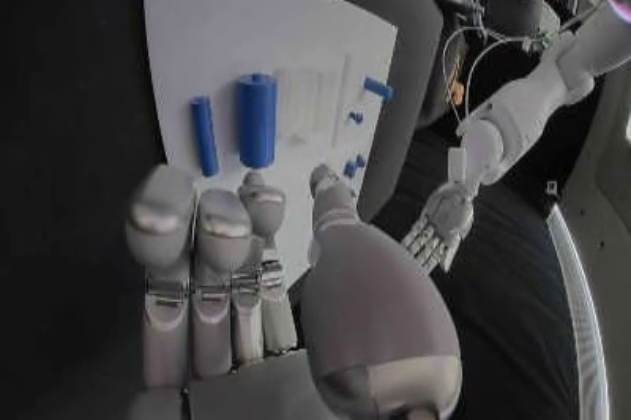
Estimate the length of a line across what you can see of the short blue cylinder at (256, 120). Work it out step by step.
Physical size: about 2.7 cm
Edges: (238, 120), (275, 120)
Size in the image = 275 - 238 = 37 px
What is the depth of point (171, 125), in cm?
12.6
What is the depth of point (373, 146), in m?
0.424
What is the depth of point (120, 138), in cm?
10.7
